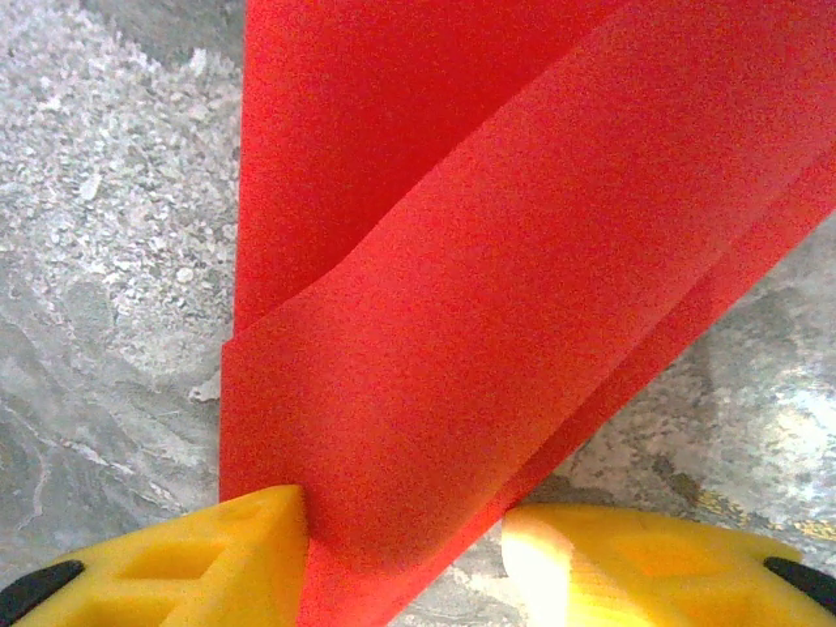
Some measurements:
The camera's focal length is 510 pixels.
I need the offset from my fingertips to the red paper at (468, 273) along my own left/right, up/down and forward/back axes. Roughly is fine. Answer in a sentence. For the jaws to reach the red paper at (468, 273), they need to travel 5 mm right, 47 mm up and 5 mm back.
